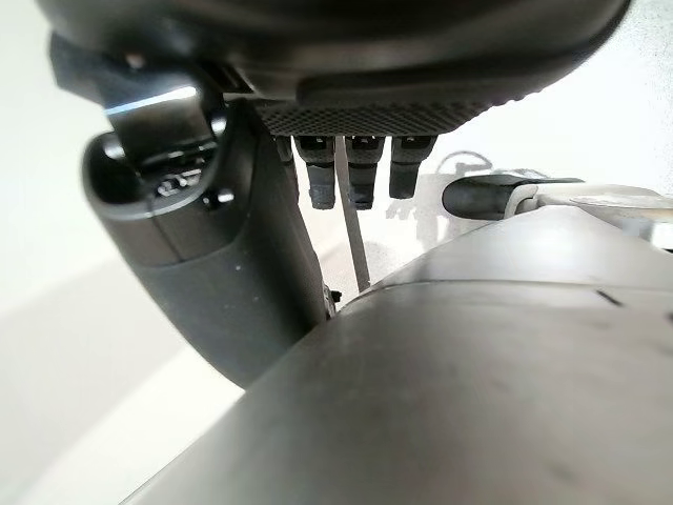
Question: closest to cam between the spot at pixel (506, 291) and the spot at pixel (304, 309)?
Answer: spot at pixel (304, 309)

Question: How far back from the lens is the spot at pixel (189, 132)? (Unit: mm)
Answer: 51

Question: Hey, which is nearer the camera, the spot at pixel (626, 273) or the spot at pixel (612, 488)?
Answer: spot at pixel (612, 488)

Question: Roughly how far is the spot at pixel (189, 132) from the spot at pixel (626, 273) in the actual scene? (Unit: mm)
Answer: 136

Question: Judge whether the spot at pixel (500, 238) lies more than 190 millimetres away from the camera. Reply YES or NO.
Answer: NO

